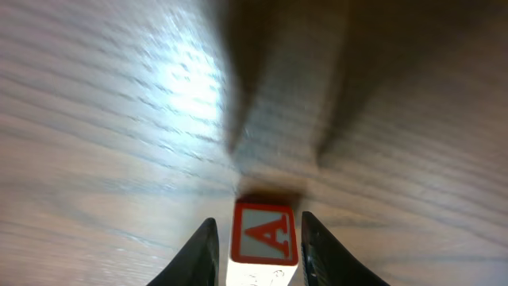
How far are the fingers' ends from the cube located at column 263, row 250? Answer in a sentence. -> From the end effector fingertips to the cube located at column 263, row 250 it is 1.2 cm.
